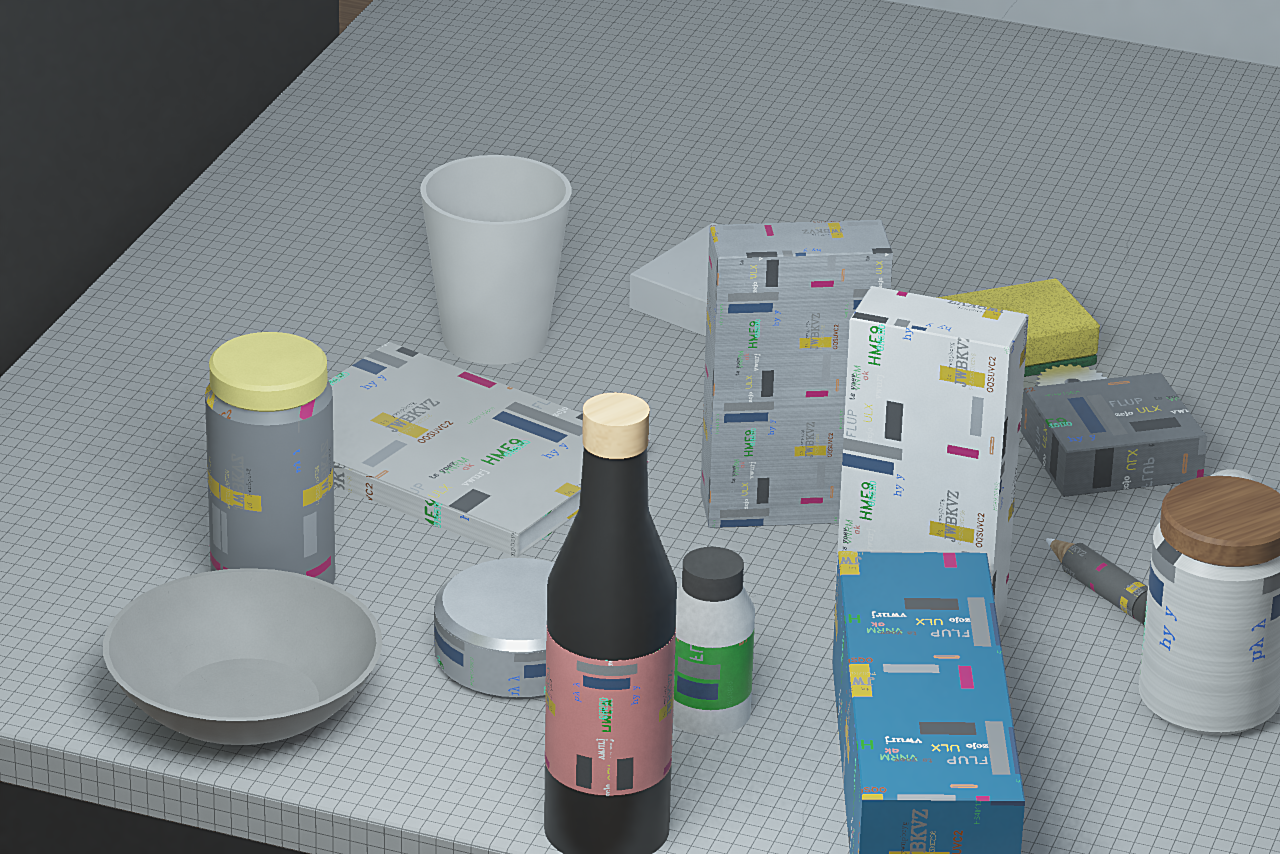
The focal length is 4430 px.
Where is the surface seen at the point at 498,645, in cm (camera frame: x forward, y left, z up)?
(219.1, 7.0, -10.8)

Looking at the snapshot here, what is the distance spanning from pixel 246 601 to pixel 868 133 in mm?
683

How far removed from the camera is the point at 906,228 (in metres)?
2.653

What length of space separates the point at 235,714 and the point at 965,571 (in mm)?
367

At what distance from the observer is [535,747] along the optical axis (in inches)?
85.56

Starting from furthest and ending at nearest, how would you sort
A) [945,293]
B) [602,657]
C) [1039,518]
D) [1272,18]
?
[1272,18], [945,293], [1039,518], [602,657]

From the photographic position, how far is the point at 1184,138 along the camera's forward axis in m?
2.766

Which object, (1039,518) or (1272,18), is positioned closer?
(1039,518)

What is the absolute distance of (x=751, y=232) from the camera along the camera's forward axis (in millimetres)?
2294

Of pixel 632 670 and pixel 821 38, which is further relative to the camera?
pixel 821 38

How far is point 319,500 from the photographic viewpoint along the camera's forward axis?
2246mm

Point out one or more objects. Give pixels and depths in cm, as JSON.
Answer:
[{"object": "can", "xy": [495, 627], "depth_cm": 220.1}, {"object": "cup", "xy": [495, 253], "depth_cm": 245.3}]

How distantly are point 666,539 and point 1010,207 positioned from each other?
441 mm

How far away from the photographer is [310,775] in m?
2.148

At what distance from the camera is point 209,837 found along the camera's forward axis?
3.173m

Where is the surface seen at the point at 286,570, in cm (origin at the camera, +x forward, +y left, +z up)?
(225.3, 18.0, -7.3)

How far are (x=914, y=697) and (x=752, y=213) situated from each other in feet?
2.057

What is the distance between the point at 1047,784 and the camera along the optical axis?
2156 millimetres
